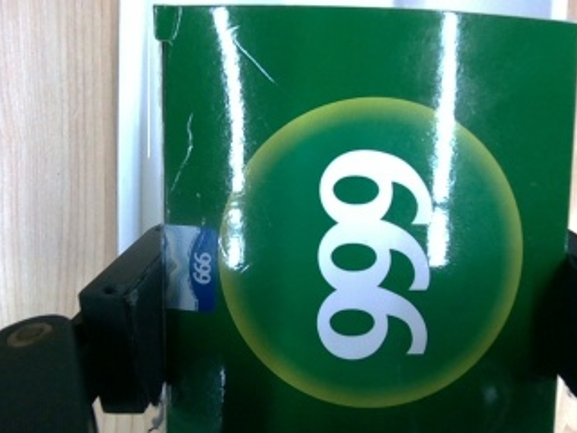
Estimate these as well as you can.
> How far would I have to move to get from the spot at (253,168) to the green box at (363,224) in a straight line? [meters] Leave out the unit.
0.023
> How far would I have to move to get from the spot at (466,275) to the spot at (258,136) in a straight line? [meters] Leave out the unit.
0.047
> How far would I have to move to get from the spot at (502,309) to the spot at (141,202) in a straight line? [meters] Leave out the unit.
0.235
